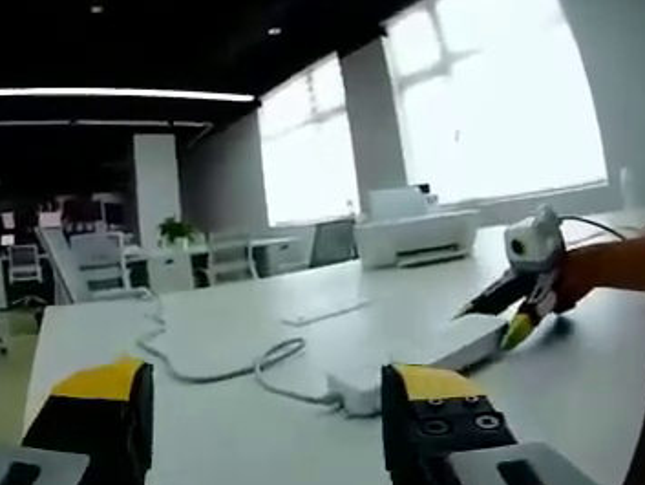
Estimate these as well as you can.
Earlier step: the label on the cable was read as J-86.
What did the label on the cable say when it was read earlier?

It said J-86.

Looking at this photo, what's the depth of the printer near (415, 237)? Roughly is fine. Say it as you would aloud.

Four feet.

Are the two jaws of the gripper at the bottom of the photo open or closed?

The two jaws are open, with a wide gap between them.

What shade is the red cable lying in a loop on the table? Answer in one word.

White

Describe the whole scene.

A robot's gripper with yellow-topped black jaws faces a white table in an office with a dark ceiling and bright windows. On the table are a printer, a looped cable and a long pale object, with a second gripper reaching in from the right. Chairs, desks and a green plant are visible in the background.

